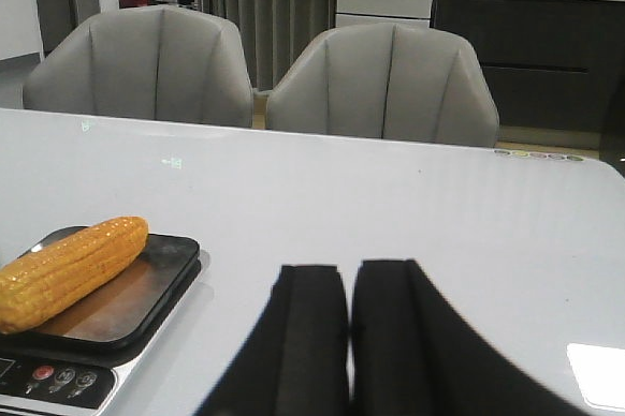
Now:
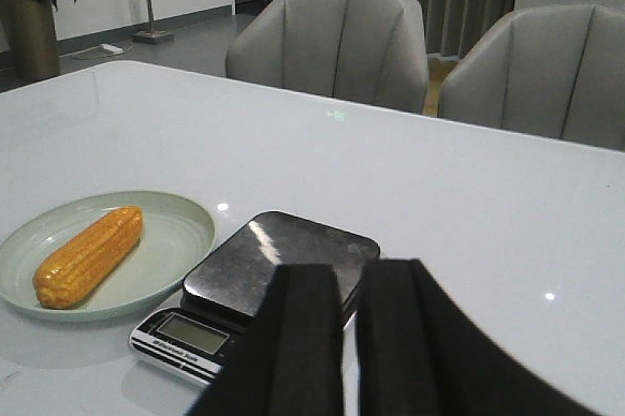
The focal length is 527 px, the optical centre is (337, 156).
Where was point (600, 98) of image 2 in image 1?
[410, 103]
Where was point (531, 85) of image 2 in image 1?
[349, 97]
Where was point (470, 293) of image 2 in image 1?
hidden
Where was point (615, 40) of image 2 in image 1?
[415, 51]
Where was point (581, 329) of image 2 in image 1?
hidden
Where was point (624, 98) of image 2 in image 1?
[429, 101]
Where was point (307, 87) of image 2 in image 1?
[126, 117]
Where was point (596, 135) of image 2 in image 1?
[411, 137]
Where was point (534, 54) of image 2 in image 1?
[348, 68]
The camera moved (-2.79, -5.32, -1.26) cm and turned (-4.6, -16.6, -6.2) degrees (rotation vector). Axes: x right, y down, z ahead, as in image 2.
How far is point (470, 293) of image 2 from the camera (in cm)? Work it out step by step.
Same point in image 1: hidden, so can't triangulate
Depth: about 49.8 cm
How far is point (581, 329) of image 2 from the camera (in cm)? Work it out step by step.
Same point in image 1: hidden, so can't triangulate
Depth: about 46.0 cm
